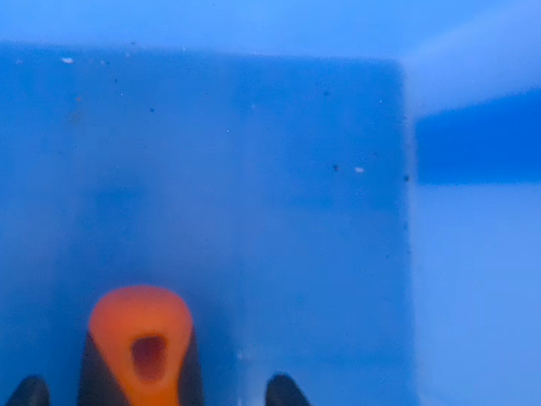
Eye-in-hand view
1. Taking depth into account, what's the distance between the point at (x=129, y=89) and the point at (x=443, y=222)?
3.0 inches
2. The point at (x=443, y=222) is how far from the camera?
4.7 inches
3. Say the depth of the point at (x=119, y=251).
4.5 inches
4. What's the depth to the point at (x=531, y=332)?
3.9 inches
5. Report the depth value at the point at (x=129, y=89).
4.5 inches
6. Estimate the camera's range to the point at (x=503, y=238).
4.1 inches
